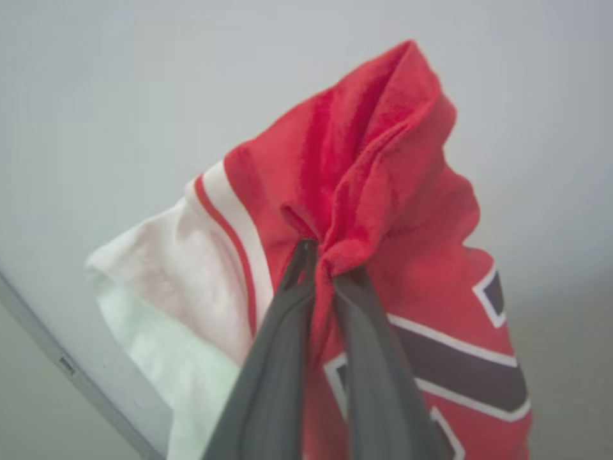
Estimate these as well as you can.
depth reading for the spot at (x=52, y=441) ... 50.3 centimeters
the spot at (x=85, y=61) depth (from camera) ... 44.1 centimeters
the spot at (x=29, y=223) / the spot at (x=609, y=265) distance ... 98.2 centimeters
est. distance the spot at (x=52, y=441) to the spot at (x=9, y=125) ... 49.0 centimeters
